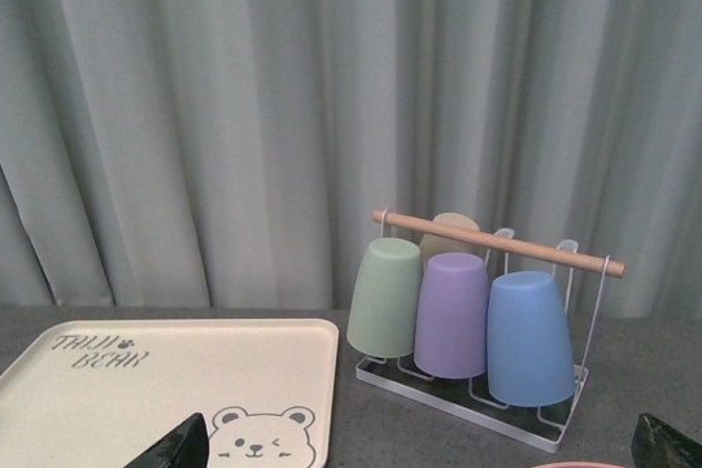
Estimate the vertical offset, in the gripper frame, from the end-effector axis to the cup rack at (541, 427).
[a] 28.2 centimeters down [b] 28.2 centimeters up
[a] 28.2 centimeters down
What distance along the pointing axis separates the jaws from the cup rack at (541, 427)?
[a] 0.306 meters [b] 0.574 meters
[a] 0.306 meters
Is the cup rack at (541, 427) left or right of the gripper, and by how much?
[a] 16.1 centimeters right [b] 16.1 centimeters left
[a] 16.1 centimeters right
